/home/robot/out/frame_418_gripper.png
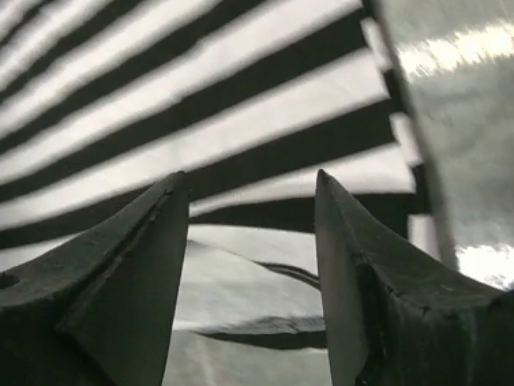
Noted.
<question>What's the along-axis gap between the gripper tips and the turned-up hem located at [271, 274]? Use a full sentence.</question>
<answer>Along the gripper's pointing direction, the turned-up hem located at [271, 274] lies ahead of the fingertips by 2.5 centimetres.</answer>
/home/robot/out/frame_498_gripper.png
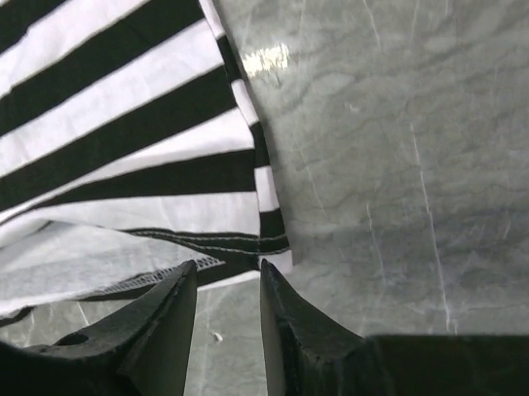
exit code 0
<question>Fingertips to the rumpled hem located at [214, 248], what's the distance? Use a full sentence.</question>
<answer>The gap between the jaw tips and the rumpled hem located at [214, 248] is about 4.0 centimetres.</answer>
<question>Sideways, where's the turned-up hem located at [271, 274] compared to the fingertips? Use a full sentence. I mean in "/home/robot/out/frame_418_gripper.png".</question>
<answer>The lateral offset of the turned-up hem located at [271, 274] from the gripper fingertips is 0.7 centimetres to the right.</answer>
